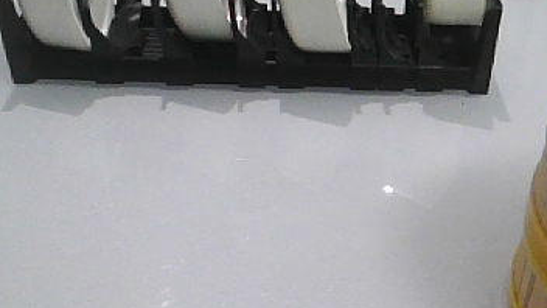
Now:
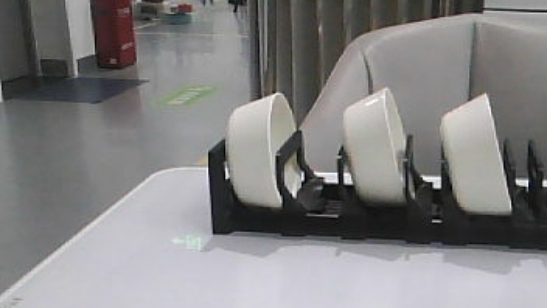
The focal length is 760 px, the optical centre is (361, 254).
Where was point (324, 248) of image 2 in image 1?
[146, 98]
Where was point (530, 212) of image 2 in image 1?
[371, 43]
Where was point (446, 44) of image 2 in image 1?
out of view
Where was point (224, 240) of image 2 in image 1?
[28, 92]
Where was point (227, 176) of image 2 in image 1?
[19, 13]
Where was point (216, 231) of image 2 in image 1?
[17, 80]
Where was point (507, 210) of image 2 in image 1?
[346, 48]
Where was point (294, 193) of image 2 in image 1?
[105, 30]
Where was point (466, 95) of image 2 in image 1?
out of view
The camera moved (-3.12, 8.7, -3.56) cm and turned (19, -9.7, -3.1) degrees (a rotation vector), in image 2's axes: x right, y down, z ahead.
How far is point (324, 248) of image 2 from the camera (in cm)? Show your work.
Same point in image 1: (146, 98)
Lens distortion: small
Corrected for the turn = (146, 98) rotated by (-19, 9.7, 3.1) degrees = (284, 347)
Shift in y = 347 − 248 = 99 px
Pixels from centre = 347 − 254 = 93 px
Depth = (focal length × move down − pixels from centre × move ahead) / shift = (760 × 8.7 − 93 × (-3.56)) / 99 = (6612 − (-331.08)) / 99 = 6943.08 / 99 = 70.1 cm
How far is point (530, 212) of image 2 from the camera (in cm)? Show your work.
Same point in image 1: (371, 43)
Lens distortion: small
Corrected for the turn = (371, 43) rotated by (-19, 9.7, 3.1) degrees = (504, 304)
Shift in y = 304 − 212 = 92 px
Pixels from centre = 304 − 254 = 50 px
Depth = (focal length × move down − pixels from centre × move ahead) / shift = (760 × 8.7 − 50 × (-3.56)) / 92 = (6612 − (-178)) / 92 = 6790 / 92 = 73.8 cm
